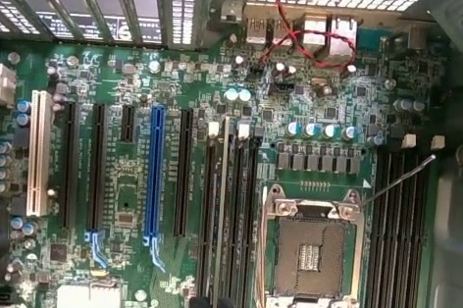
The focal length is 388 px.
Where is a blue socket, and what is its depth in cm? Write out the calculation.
Position in the image: (153, 185)
Edge pixels: (154, 262), (155, 105)
Apparent span = √((155 − 154)² + (262 − 105)²) = 157 px
Physical span ≈ 10.7 cm
Depth = focal length × physical span ÷ apparent span = 388 × 10.7 ÷ 157 = 26.4 cm
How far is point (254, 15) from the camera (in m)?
0.249
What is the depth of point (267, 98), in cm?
27.5
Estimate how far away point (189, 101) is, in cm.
27.4
